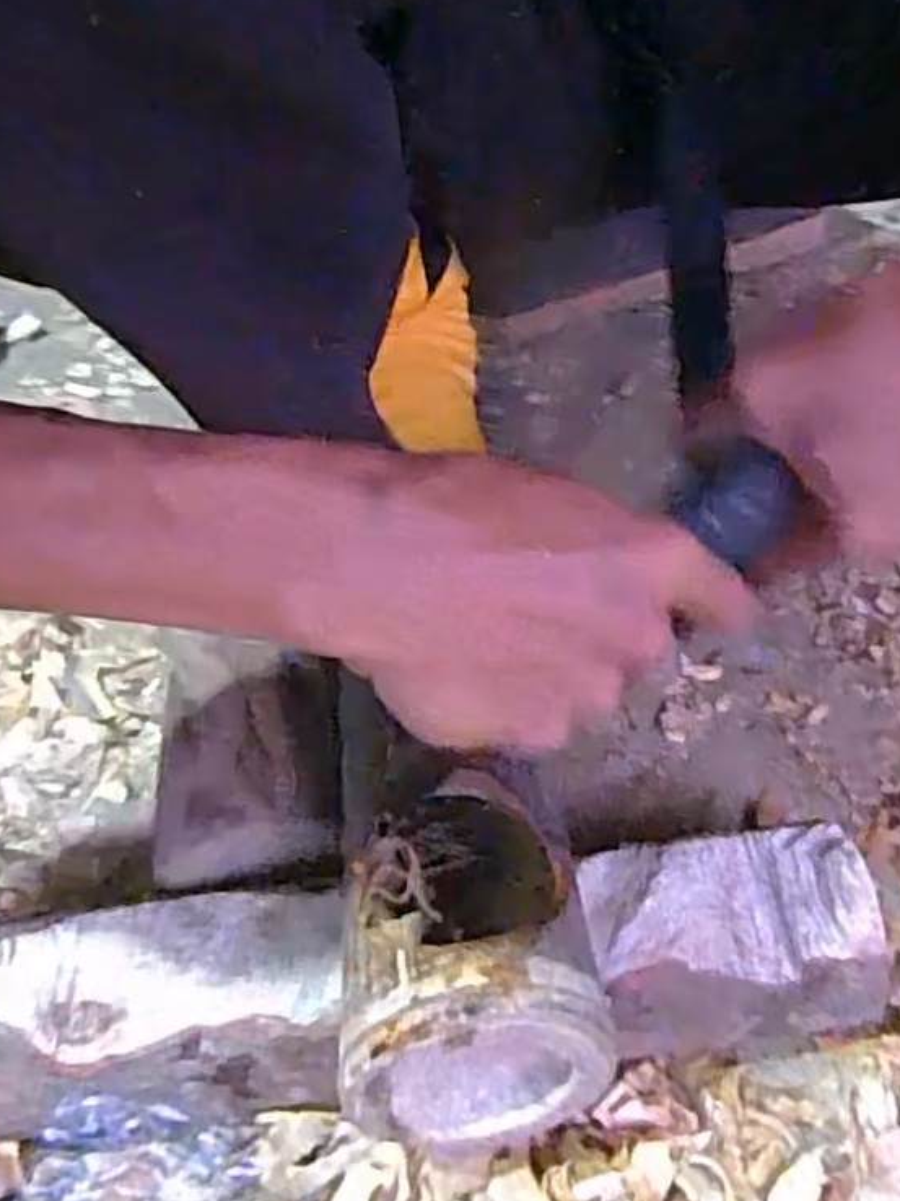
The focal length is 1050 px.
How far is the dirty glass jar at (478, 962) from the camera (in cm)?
30.5
